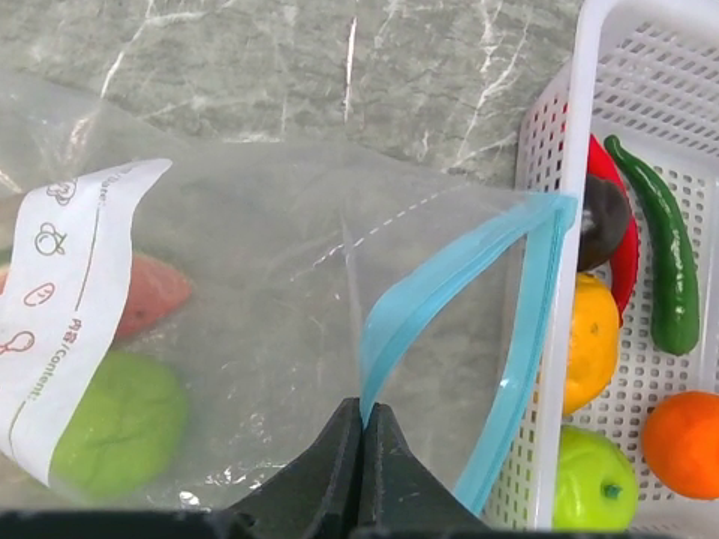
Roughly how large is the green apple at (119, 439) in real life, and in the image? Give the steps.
True span ≈ 6.9 cm
Edge pixels: (90, 496), (160, 364)
Span in pixels = √((160 - 90)² + (496 - 364)²) = 149 px
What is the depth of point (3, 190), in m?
0.28
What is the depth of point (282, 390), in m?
0.33
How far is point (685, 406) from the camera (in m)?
0.41
